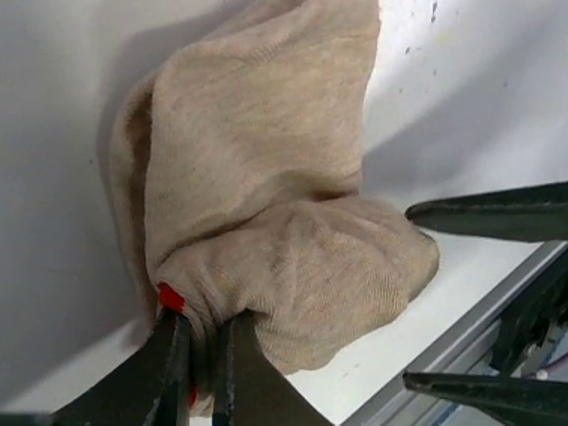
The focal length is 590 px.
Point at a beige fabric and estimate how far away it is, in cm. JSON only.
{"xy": [236, 144], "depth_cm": 13.9}
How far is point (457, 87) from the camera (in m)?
0.22
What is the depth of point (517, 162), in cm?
29.2
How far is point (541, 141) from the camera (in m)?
0.30
